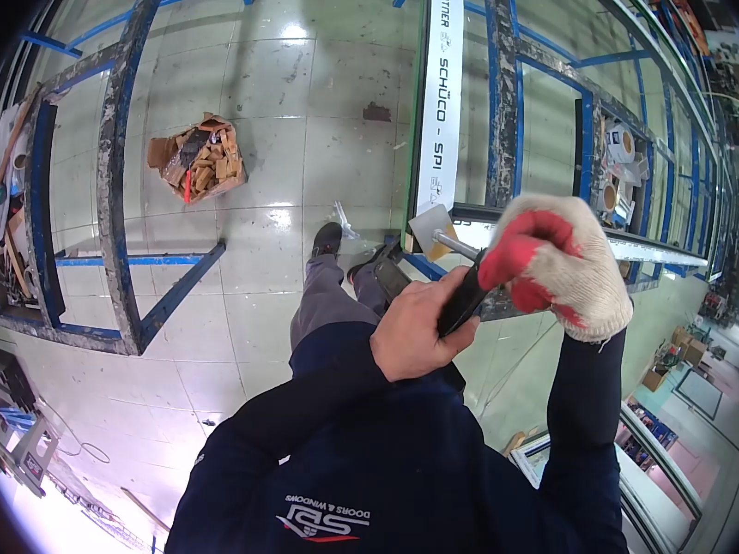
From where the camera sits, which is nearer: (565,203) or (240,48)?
(565,203)

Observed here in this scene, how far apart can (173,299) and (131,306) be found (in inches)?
9.06

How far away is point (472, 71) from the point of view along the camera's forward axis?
1127 mm

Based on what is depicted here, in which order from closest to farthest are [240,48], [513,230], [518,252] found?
[518,252] → [513,230] → [240,48]

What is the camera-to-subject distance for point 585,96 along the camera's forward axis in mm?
483

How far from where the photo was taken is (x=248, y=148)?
1.07m

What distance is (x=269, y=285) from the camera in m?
1.29

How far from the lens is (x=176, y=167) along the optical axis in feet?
2.69

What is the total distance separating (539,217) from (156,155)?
1.12 m

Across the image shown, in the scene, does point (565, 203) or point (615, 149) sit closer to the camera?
point (565, 203)

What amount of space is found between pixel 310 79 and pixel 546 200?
49.55 inches

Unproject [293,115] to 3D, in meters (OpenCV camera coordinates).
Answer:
(-0.337, -0.697, 1.061)

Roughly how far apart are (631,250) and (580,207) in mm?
821

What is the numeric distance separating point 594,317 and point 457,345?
5.69 inches

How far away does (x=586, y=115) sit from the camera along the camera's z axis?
0.51 meters

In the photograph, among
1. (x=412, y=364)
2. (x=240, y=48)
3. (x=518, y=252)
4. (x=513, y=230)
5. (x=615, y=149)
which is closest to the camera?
(x=518, y=252)

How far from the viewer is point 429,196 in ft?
1.38

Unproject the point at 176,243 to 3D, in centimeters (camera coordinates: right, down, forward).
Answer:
(-90.2, -15.3, 109.6)

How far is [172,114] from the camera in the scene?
90.9 cm

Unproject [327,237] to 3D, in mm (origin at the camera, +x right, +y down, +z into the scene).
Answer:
(-188, -177, 1255)

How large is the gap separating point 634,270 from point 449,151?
0.97 meters

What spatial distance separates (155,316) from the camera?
54.0cm
